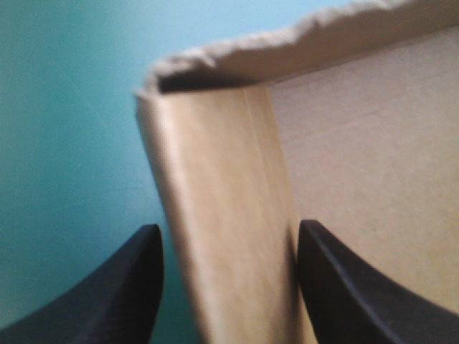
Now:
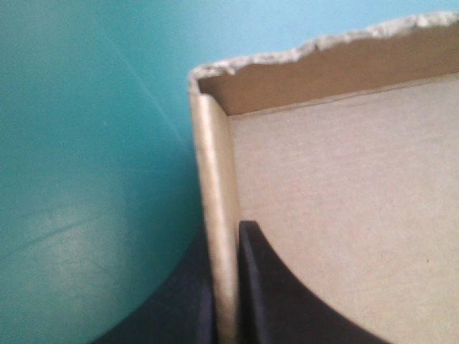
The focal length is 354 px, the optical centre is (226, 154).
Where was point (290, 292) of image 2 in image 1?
on the gripper
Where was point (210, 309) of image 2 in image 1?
on the gripper
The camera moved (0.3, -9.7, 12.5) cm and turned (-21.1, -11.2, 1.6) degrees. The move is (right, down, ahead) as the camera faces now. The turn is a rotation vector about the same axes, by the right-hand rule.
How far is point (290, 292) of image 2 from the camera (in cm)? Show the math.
In image 1: it moves with the camera, so can't triangulate
Estimated depth ≈ 7.5 cm
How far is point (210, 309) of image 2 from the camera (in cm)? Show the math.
In image 1: it moves with the camera, so can't triangulate
Estimated depth ≈ 7.2 cm
